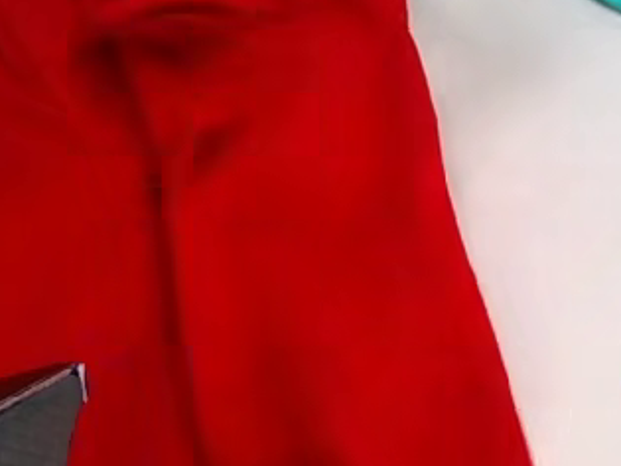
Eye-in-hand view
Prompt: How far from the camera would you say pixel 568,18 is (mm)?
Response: 356 mm

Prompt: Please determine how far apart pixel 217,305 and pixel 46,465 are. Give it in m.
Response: 0.114 m

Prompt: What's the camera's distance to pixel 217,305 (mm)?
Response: 202 mm

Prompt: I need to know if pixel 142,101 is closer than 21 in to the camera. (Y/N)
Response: Y

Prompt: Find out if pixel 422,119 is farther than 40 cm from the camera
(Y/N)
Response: N

